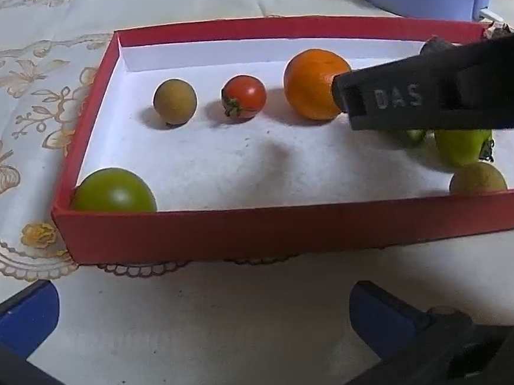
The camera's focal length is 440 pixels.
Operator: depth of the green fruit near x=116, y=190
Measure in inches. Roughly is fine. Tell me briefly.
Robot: The green fruit near x=116, y=190 appears at a camera distance of 7 in.
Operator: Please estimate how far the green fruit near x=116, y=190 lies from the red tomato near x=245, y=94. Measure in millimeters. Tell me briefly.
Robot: The distance from the green fruit near x=116, y=190 to the red tomato near x=245, y=94 is 105 mm.
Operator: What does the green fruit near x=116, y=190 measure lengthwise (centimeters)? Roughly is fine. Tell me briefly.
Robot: Lengthwise, the green fruit near x=116, y=190 comes in at around 3 cm.
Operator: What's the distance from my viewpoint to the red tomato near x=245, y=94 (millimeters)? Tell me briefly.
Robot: The distance between the lens and the red tomato near x=245, y=94 is 249 mm.
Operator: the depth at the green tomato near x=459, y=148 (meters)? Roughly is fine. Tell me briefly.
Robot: The green tomato near x=459, y=148 appears at a camera distance of 0.21 m.
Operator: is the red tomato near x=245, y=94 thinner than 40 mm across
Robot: yes
